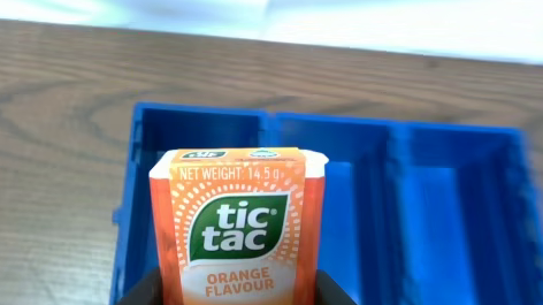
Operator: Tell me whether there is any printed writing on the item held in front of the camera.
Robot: Yes, there is printed writing on the front of the item.
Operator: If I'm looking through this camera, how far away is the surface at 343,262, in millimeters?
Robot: Around 329mm
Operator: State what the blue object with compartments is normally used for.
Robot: Sorting and holding small items
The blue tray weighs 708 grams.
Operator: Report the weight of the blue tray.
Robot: 708 grams
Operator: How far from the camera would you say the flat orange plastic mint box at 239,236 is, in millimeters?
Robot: Around 71mm
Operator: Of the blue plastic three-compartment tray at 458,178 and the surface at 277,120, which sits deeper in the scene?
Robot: The blue plastic three-compartment tray at 458,178
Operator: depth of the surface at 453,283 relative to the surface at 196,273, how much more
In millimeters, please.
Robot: Around 268mm
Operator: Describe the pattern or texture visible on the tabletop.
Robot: The tabletop has a brown wood grain pattern.
